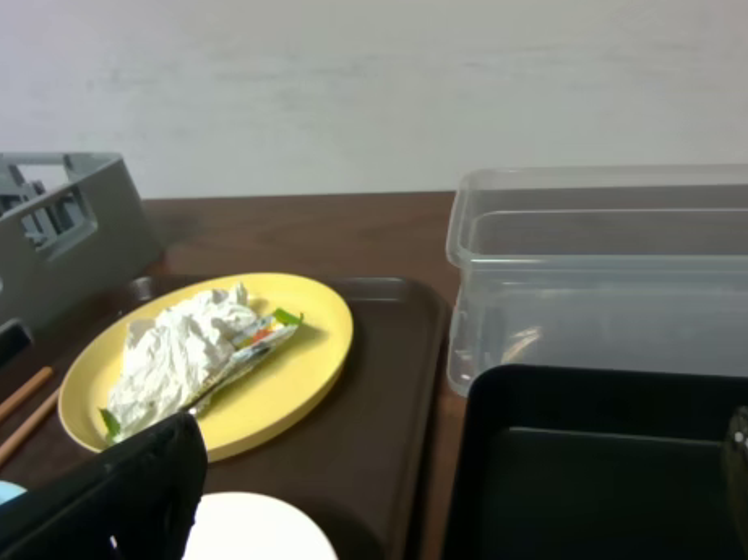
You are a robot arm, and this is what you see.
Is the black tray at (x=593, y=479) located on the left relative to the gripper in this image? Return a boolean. False
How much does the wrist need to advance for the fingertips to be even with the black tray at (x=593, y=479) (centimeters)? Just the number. 13.3
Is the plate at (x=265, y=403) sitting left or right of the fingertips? left
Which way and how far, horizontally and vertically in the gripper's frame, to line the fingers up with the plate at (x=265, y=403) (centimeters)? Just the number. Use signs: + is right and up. [-11.9, -14.4]
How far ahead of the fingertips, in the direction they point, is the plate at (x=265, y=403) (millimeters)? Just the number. 191
